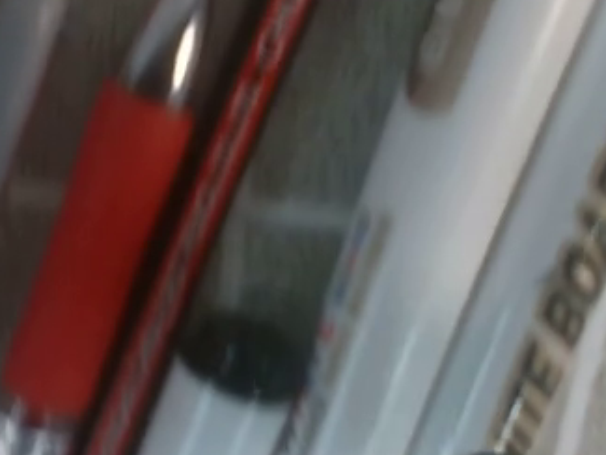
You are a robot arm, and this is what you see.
estimated depth of the spot at x=582, y=373 = 16.5 cm.
camera proximity the spot at x=275, y=398 vs the spot at x=571, y=431 = The spot at x=275, y=398.
depth of the spot at x=429, y=2 = 13.9 cm.
lens-to-spot at x=569, y=431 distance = 16.7 cm.
